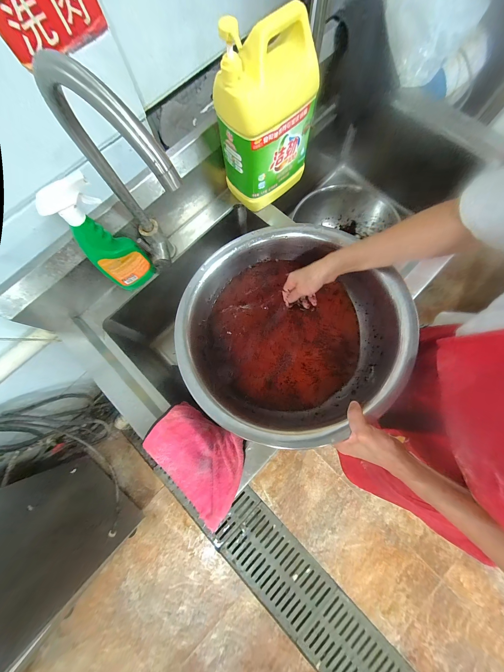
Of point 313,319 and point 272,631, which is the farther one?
point 272,631

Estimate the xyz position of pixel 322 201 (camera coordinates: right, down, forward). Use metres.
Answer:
(0.252, -0.478, 0.825)

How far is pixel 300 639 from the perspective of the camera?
1.105m

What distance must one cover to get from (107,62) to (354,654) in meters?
2.268

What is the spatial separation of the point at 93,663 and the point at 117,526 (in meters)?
0.749

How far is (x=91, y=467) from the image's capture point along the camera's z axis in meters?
1.139

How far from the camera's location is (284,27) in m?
0.380

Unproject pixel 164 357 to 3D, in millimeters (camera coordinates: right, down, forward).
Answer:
(-310, 75, 820)

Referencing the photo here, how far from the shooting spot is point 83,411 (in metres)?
1.224

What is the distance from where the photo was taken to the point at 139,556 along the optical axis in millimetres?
1184

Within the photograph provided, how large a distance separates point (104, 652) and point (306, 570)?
100.9 centimetres

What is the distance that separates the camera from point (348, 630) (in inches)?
43.73

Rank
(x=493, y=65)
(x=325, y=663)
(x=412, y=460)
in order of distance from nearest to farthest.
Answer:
(x=412, y=460) → (x=493, y=65) → (x=325, y=663)

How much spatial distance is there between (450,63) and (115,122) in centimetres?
110.9

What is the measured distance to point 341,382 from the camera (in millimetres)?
481

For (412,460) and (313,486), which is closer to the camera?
(412,460)

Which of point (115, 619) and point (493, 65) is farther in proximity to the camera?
point (115, 619)

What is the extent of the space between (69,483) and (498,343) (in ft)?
4.617

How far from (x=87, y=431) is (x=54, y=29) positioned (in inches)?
53.46

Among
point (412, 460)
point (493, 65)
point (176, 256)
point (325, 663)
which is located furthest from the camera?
point (325, 663)

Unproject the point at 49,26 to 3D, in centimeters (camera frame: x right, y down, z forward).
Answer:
(-32.1, -49.0, 36.8)

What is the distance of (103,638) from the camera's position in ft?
3.596

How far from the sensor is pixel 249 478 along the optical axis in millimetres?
477
